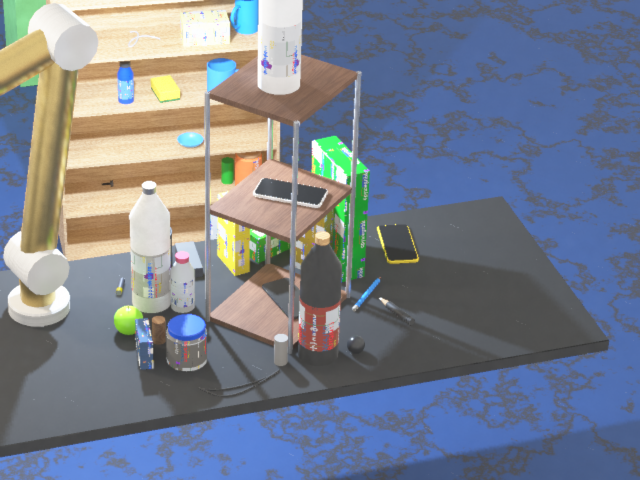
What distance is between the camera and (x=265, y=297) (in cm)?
423.3

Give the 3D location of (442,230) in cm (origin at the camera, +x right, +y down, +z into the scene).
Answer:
(29.6, -2.3, 451.1)

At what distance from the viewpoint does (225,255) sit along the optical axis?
4.344 meters

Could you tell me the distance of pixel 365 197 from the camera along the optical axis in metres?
4.212

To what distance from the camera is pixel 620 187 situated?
5916 mm

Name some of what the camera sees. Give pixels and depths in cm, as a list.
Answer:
- bottle (320, 304): 395.8 cm

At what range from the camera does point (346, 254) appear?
4276mm

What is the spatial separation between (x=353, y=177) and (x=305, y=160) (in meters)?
1.916

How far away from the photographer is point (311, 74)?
154.82 inches

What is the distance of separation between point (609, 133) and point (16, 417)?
9.542ft

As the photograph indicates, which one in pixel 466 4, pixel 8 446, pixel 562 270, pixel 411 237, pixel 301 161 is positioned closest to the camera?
pixel 8 446

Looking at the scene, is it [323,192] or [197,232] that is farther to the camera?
[197,232]

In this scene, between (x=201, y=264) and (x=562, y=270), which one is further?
(x=562, y=270)

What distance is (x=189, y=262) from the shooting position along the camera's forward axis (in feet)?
13.634

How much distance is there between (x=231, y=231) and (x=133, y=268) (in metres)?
0.260

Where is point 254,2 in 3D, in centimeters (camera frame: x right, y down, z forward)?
(-18.3, -66.4, 521.8)

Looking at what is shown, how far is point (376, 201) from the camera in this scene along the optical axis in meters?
5.801

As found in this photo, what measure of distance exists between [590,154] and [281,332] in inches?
87.95
